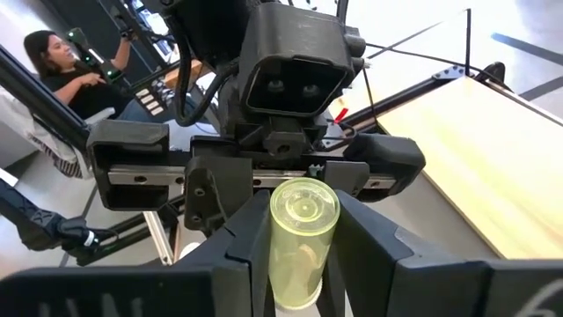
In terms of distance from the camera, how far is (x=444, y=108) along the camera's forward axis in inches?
21.02

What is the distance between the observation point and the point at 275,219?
87 millimetres

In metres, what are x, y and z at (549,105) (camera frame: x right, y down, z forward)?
(1.363, -0.265, 1.443)

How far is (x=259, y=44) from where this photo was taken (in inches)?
4.93

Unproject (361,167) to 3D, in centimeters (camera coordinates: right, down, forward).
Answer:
(4.4, 0.5, 15.7)

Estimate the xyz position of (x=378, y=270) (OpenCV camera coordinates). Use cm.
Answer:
(2.3, 2.6, 6.6)

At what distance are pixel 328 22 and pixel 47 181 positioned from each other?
4.145 meters

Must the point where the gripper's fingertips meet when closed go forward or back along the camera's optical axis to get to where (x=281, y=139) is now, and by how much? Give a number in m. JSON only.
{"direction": "forward", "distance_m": 0.040}

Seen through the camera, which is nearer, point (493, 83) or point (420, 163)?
point (420, 163)

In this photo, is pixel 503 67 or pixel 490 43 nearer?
pixel 503 67

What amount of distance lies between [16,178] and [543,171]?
4.881 metres

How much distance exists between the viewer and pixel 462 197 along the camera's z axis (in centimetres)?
40.7

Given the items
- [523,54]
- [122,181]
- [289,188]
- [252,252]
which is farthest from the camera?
[523,54]

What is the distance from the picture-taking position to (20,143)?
3699 mm

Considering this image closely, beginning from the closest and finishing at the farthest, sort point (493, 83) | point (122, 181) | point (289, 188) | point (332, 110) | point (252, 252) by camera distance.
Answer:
1. point (252, 252)
2. point (289, 188)
3. point (122, 181)
4. point (493, 83)
5. point (332, 110)

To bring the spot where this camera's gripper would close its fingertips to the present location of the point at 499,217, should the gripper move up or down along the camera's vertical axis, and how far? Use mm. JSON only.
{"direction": "down", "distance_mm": 59}

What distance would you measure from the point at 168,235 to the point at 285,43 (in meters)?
0.646

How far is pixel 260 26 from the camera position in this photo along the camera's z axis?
0.128m

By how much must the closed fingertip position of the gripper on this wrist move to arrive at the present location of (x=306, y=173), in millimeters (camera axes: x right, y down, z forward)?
(5, -9, 63)

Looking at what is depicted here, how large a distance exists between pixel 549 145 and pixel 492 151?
0.067 meters

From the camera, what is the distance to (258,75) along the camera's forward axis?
5.11 inches

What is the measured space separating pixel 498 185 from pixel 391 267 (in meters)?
0.440

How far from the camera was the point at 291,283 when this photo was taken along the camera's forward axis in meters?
0.104

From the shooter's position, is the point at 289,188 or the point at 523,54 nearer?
the point at 289,188

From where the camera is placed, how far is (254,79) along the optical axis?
0.133 m

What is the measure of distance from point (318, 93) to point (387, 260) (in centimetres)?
10.0

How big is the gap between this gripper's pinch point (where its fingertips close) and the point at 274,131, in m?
0.051
